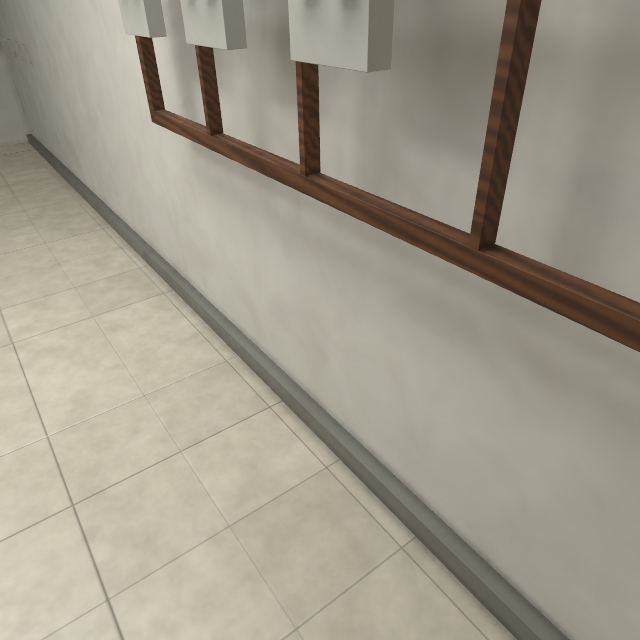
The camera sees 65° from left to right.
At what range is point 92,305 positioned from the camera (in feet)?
11.658

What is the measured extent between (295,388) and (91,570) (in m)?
1.178

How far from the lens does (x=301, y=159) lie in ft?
5.107

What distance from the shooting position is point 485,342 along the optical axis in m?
1.438

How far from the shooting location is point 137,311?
347.5 cm

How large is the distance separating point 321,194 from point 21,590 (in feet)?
5.983

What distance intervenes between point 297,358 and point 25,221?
3808mm

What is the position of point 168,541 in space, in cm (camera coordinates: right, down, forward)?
(-61.3, 89.7, 202.6)

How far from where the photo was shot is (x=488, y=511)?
169.6 centimetres

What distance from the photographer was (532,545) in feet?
5.167

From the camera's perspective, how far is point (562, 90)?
3.358ft

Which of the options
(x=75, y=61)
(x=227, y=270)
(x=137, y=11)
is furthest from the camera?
(x=75, y=61)

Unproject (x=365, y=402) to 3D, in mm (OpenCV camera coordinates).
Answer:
(192, 349, 2117)

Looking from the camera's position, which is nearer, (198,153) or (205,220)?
(198,153)

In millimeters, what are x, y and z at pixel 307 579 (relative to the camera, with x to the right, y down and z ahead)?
(-47, 978, 1885)

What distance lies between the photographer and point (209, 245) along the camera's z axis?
117.21 inches

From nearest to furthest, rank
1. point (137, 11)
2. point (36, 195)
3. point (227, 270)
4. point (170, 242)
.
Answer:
1. point (137, 11)
2. point (227, 270)
3. point (170, 242)
4. point (36, 195)

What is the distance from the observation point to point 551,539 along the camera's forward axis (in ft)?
4.912

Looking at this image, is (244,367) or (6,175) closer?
(244,367)

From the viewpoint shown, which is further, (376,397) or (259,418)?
(259,418)

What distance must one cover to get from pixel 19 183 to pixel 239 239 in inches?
182.85

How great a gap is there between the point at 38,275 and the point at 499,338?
12.312ft

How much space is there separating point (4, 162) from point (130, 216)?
11.890 ft
